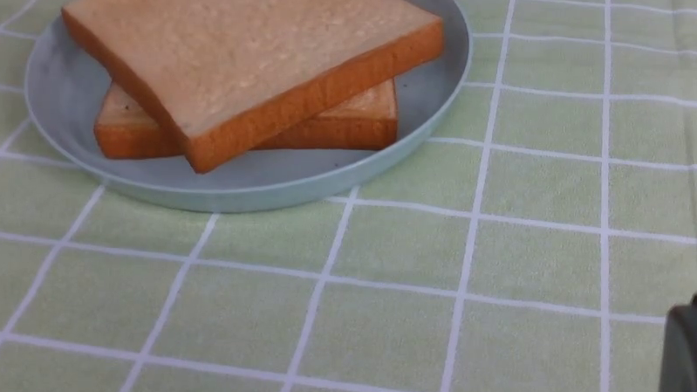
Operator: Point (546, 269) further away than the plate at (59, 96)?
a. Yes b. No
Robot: b
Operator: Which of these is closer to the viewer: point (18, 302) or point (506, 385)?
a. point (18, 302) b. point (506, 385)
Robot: b
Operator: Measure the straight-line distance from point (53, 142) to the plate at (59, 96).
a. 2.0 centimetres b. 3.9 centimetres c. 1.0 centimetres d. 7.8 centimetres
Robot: b
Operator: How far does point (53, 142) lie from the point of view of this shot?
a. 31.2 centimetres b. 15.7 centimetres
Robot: a
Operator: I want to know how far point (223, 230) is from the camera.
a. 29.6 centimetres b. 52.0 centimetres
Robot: a
